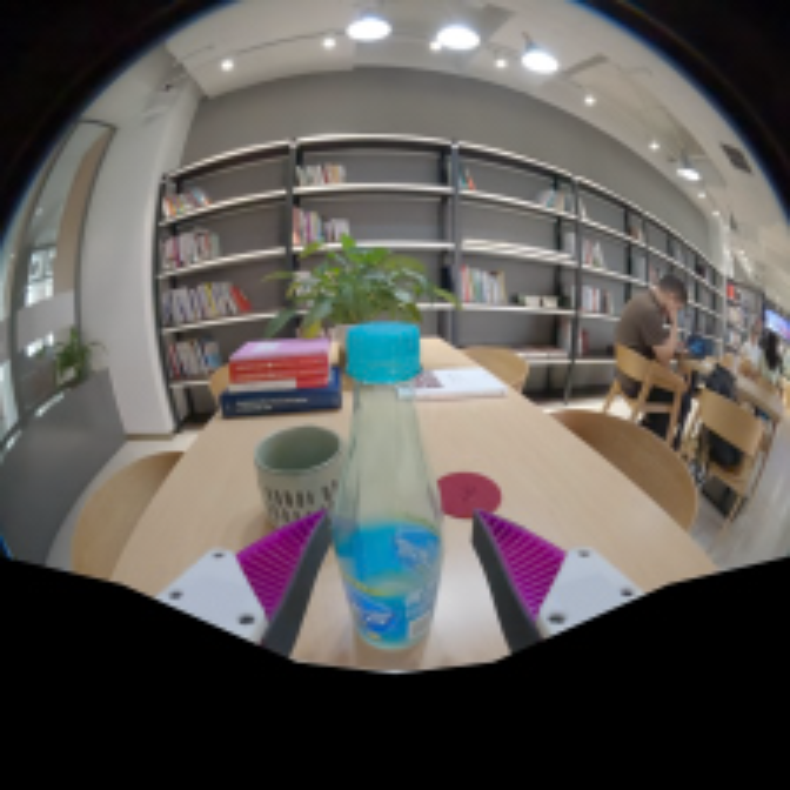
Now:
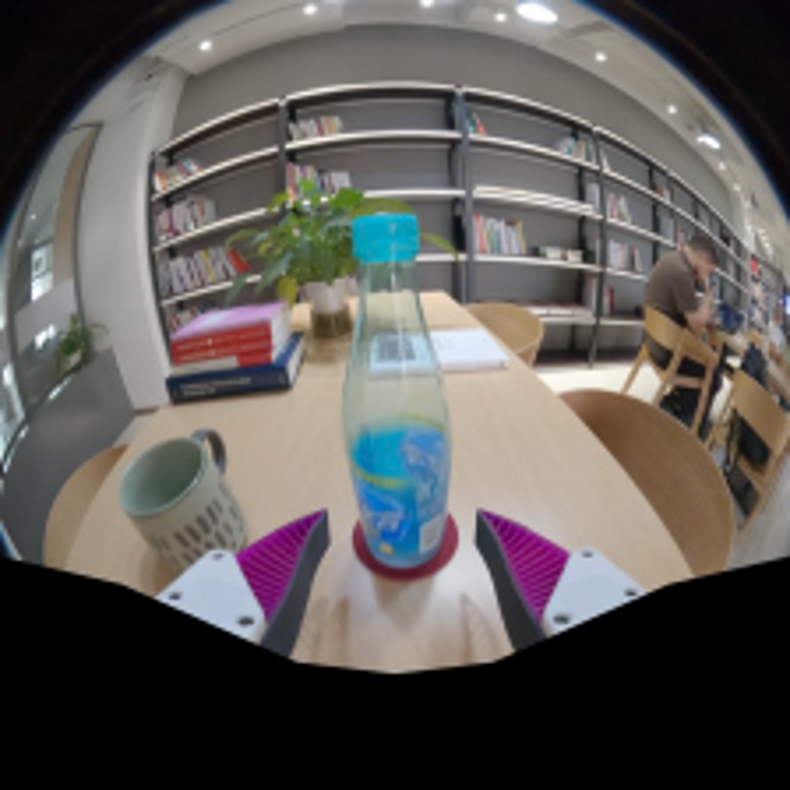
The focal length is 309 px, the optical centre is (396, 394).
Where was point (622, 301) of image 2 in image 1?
[595, 342]
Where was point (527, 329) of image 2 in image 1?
[512, 368]
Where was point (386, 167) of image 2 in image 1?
[382, 218]
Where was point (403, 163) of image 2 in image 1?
[398, 215]
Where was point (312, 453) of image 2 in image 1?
hidden
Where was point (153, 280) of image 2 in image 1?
[155, 306]
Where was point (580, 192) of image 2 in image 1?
[557, 241]
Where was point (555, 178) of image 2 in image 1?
[535, 229]
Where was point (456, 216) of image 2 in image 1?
[444, 268]
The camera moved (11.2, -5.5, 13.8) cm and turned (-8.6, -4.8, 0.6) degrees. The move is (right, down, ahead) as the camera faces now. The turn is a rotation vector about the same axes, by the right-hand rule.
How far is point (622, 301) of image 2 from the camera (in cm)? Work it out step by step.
Same point in image 1: (595, 342)
Lens distortion: too large to triangulate
Depth by eye ≈ 223.2 cm
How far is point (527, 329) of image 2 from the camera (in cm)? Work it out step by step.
Same point in image 1: (512, 368)
Lens distortion: too large to triangulate
Depth by eye ≈ 86.5 cm
